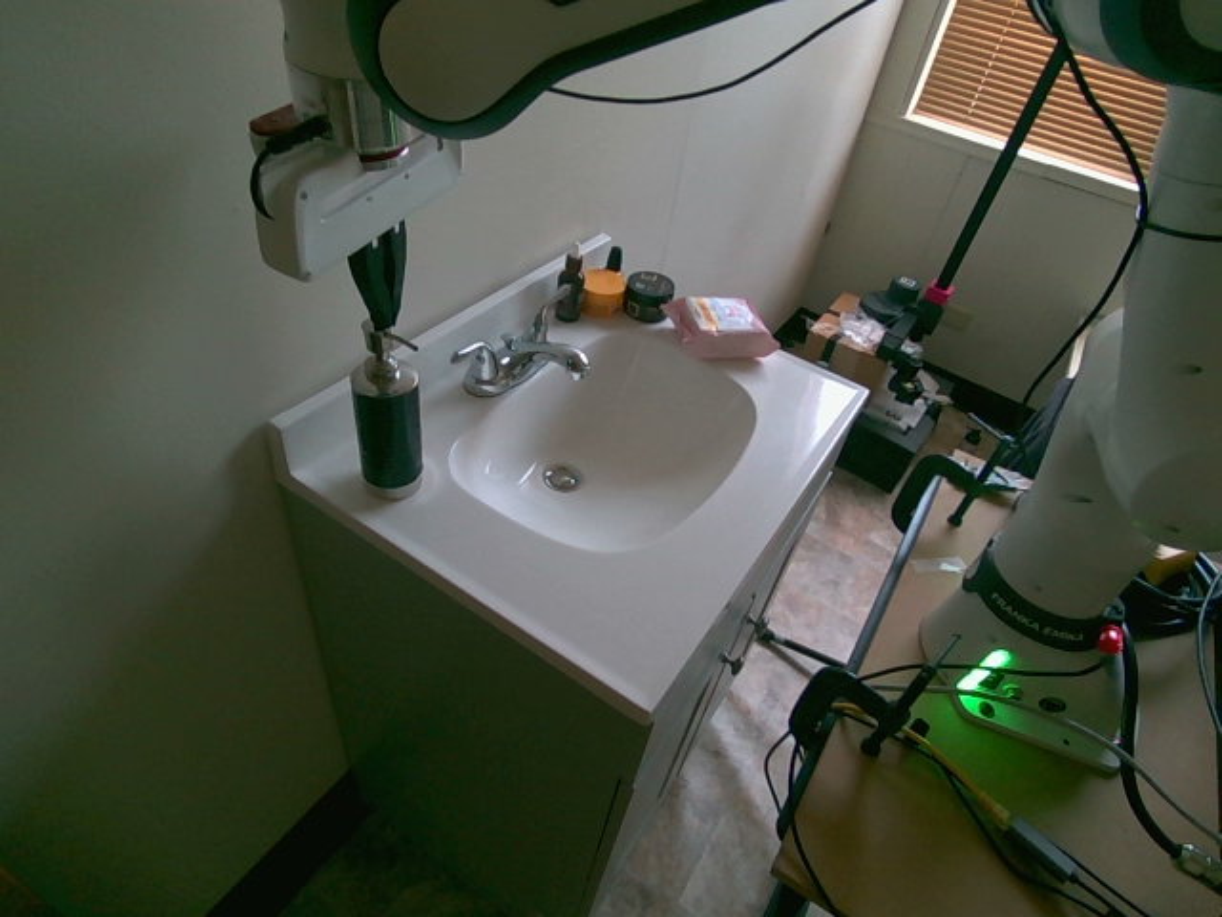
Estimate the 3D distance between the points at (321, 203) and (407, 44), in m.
0.174
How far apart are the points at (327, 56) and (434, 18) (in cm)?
13.9
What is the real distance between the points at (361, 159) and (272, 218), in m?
0.078
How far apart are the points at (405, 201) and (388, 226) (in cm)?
2.4
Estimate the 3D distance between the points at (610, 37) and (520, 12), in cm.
4.7
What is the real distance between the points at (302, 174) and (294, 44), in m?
0.079
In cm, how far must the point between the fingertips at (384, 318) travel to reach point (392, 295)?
3.1
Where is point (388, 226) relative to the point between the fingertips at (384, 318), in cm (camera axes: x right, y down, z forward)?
2.3, -6.1, -6.7
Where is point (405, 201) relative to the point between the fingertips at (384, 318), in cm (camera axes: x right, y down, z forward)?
3.9, -7.9, -7.3
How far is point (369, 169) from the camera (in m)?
0.553
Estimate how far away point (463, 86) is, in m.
0.399
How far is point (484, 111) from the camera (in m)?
0.413
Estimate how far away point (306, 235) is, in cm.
52.2
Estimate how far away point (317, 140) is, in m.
0.513
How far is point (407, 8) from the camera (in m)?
0.377
